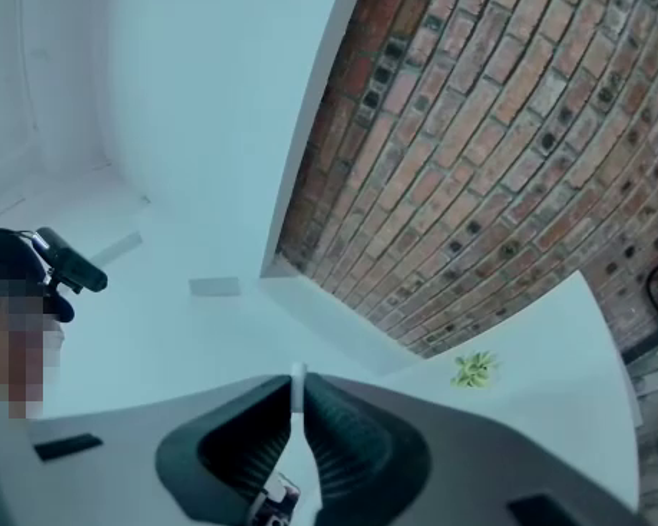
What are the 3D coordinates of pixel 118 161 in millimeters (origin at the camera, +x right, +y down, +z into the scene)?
(-1358, -697, 953)

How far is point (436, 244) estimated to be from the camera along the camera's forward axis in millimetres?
616

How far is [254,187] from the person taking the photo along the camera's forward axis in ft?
2.020

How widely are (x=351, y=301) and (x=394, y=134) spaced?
642 millimetres

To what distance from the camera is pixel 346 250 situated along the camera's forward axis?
782 millimetres

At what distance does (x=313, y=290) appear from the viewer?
950 millimetres

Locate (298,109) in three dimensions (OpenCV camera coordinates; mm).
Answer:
(-59, -351, 433)

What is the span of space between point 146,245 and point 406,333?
4.363 feet

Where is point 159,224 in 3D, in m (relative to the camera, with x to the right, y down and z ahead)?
(-0.827, -0.199, 0.866)

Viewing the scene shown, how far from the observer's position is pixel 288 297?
2.904ft

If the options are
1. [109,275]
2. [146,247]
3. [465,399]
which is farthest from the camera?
[146,247]

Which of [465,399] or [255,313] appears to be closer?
[465,399]

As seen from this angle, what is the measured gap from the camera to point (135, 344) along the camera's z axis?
2.051 ft

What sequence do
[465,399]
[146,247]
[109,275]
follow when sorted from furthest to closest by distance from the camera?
[146,247] → [109,275] → [465,399]

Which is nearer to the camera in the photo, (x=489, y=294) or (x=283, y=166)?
(x=283, y=166)

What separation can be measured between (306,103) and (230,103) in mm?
233

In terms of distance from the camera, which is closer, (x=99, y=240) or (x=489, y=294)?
(x=489, y=294)

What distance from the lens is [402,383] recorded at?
62.7 cm

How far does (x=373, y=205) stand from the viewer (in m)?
0.643

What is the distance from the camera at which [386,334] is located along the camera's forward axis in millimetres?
930

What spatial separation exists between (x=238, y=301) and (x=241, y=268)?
0.534 ft

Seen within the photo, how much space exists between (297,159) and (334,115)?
161 mm

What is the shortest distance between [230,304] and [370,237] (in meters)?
0.669
